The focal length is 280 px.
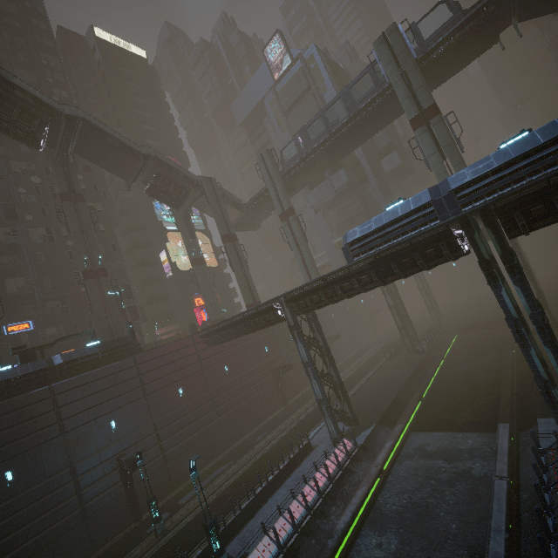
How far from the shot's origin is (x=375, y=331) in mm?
57312

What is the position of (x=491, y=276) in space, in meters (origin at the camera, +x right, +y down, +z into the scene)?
(10.43, -0.11, 13.70)

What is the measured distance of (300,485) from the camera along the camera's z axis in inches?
648

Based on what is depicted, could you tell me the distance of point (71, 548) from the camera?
738 inches

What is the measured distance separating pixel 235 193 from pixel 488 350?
65.7 m

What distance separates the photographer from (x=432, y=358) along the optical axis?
33.7 meters

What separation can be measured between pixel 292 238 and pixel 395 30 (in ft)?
67.7

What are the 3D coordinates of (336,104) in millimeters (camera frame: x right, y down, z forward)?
(8718, -26688, 42594)

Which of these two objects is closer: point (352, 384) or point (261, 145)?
point (352, 384)

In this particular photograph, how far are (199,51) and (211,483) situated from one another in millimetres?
91559

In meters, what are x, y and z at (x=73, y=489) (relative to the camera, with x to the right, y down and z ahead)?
(-14.43, 14.80, 19.61)

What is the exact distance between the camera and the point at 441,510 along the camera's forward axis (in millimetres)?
13805

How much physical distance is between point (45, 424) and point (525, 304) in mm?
30231

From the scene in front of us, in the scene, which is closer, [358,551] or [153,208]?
[358,551]

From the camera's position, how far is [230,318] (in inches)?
1002

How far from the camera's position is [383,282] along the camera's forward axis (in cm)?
1708

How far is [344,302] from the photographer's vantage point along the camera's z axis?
53.7 m

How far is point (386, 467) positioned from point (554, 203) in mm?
17231

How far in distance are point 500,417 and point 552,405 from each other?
19.4 feet

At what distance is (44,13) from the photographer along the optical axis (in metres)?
41.9

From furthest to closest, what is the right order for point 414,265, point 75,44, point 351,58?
point 351,58, point 75,44, point 414,265

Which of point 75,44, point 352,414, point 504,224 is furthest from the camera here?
point 75,44

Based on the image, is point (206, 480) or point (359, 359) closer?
point (206, 480)
